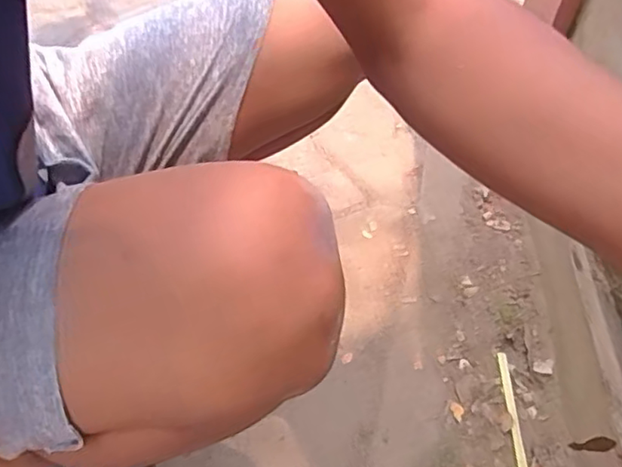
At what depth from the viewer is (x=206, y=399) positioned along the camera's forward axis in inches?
11.13

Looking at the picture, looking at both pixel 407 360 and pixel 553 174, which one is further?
pixel 407 360

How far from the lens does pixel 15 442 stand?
31.5 centimetres

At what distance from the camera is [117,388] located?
0.911 ft

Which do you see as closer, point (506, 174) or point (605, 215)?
point (605, 215)

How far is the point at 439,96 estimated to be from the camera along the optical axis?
0.302m

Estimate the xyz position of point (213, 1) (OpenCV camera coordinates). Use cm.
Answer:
(-8.3, -20.0, 53.0)

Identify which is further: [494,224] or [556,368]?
[494,224]

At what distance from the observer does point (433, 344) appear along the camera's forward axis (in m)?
0.732

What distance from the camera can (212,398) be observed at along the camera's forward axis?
283 mm

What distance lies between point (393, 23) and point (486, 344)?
51.4cm

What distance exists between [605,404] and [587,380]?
0.046 meters

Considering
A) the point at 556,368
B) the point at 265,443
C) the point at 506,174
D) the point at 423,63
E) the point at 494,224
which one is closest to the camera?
the point at 506,174

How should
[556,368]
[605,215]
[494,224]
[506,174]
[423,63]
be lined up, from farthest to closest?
[494,224]
[556,368]
[423,63]
[506,174]
[605,215]

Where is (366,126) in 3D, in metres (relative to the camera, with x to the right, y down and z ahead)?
(0.109, -0.206, 1.151)

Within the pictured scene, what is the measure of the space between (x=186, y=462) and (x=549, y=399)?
0.417m

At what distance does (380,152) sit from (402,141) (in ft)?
0.178

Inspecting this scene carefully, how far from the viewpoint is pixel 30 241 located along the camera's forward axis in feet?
0.989

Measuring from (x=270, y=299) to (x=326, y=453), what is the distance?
410mm

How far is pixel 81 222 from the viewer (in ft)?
0.970

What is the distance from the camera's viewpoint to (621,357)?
1.911 feet

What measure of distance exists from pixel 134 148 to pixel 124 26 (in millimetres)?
107

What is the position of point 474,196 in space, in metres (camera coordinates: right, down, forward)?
(0.267, -0.060, 0.954)
